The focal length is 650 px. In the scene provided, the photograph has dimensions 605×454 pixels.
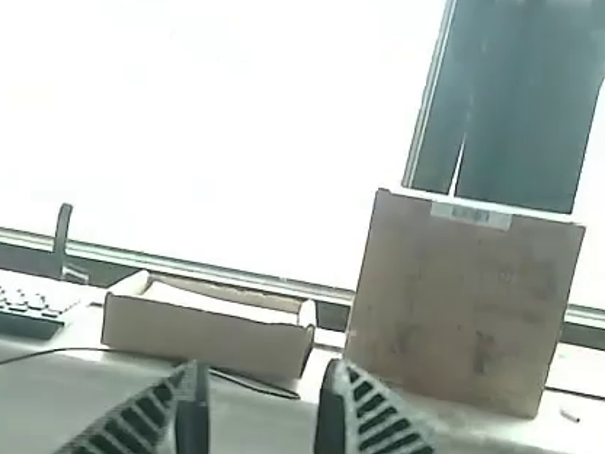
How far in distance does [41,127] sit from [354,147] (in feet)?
1.536

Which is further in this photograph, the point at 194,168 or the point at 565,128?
the point at 194,168

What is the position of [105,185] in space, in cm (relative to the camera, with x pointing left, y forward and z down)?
(30.1, 98.5, -6.4)

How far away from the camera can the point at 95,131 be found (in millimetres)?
969

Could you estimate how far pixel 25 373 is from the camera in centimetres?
57.0

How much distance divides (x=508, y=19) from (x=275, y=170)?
0.369 metres

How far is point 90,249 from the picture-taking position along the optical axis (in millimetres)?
986

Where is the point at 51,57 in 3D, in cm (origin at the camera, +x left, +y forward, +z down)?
(36.5, 94.4, -24.7)

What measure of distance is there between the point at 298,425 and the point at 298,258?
0.461 m

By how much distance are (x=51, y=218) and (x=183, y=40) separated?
0.339 metres

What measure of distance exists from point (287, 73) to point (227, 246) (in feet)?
0.897

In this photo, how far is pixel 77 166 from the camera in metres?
0.978

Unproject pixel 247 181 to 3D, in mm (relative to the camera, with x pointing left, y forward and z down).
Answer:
(83, 990, -69)

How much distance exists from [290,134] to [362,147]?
109 mm

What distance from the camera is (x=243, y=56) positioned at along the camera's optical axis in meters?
0.953

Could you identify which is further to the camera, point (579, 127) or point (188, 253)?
point (188, 253)

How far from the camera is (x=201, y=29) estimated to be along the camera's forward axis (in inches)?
37.11

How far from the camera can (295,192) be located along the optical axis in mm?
995

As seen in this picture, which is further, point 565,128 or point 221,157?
point 221,157

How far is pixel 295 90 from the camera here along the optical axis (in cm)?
96.4

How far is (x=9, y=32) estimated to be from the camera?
933 mm
